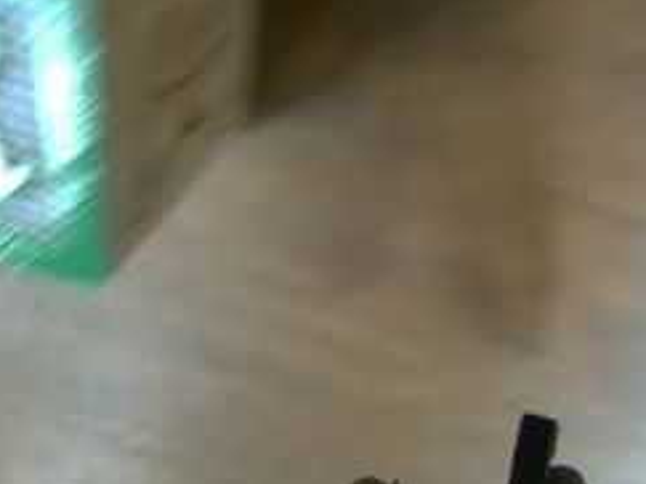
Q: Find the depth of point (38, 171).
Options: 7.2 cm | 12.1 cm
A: 7.2 cm
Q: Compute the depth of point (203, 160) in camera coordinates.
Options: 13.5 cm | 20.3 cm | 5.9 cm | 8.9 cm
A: 8.9 cm
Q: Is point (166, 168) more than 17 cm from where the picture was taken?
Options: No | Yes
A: No
